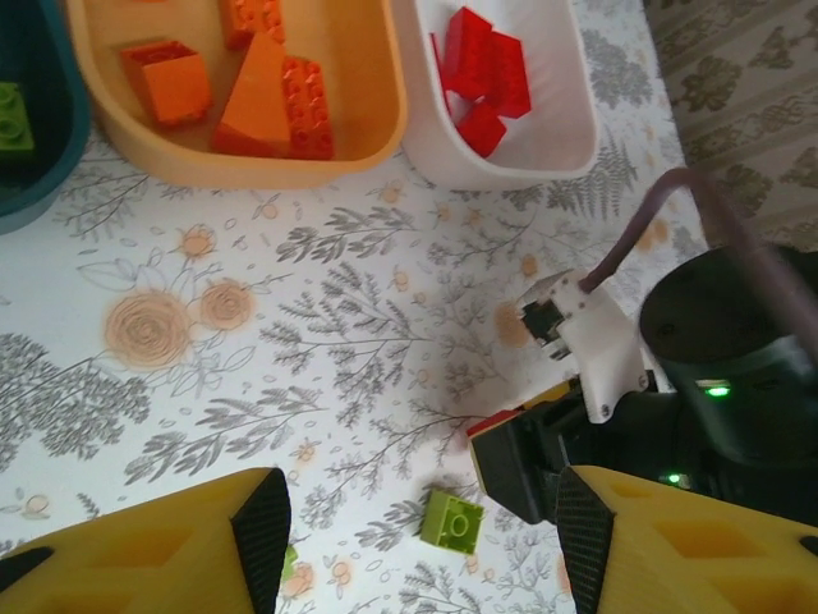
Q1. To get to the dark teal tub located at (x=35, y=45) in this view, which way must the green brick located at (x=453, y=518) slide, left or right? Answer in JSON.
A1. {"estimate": "left"}

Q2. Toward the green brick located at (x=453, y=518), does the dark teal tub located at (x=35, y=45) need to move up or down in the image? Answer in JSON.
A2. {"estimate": "down"}

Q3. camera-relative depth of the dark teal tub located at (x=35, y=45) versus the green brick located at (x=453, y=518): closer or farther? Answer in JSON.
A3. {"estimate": "closer"}

